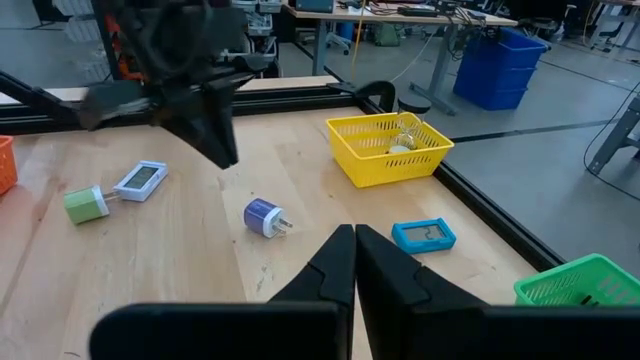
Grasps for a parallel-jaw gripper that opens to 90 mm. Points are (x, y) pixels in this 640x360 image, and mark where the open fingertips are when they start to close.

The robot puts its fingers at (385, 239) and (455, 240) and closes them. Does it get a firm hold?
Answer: Yes

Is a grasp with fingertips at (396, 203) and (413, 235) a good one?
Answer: No

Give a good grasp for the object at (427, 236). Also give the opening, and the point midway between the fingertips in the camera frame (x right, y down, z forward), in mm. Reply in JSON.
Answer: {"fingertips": [[406, 218], [440, 264]], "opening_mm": 71, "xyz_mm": [112, 66, 366]}

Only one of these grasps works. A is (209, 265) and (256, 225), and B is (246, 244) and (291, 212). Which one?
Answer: B

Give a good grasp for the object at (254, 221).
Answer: [[241, 241], [288, 211]]

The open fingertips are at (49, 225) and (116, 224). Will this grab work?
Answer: No

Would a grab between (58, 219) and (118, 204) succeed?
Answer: Yes

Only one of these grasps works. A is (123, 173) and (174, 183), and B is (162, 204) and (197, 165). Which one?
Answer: A

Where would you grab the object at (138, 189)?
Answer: [[119, 176], [175, 183]]

